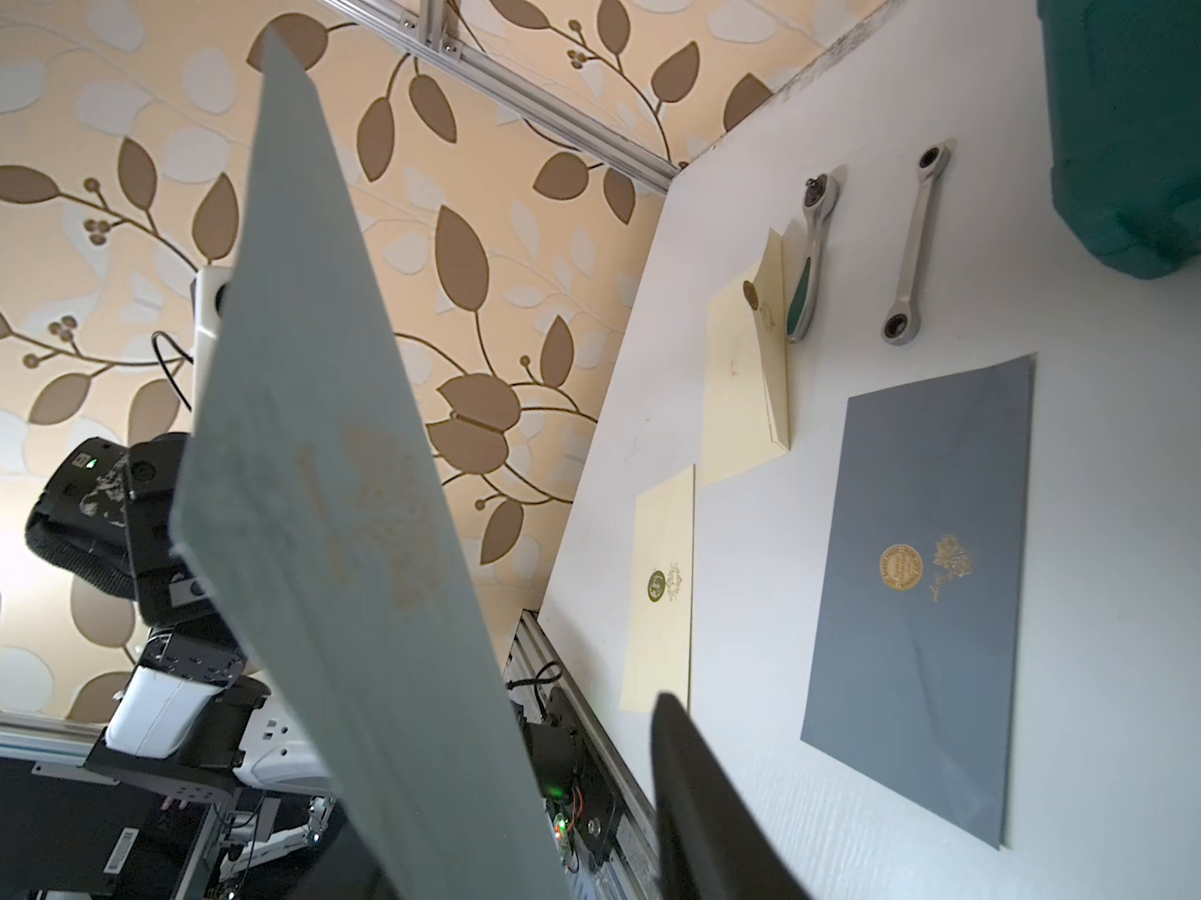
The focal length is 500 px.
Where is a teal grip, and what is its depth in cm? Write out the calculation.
Pixel: (799, 295)
Endpoints: (788, 335), (811, 263)
Span in the image = sqrt((811 - 788)^2 + (335 - 263)^2) = 76 px
Physical span ≈ 6.2 cm
Depth = focal length * physical span / span in the image = 500 * 6.2 / 76 = 40.8 cm
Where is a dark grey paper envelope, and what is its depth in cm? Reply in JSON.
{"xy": [910, 688], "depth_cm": 27.2}
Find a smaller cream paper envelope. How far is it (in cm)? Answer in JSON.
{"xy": [660, 623], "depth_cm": 49.7}
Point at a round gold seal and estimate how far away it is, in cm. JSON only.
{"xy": [900, 567], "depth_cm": 29.6}
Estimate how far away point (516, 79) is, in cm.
77.3
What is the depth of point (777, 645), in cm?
36.1
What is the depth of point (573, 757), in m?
0.54
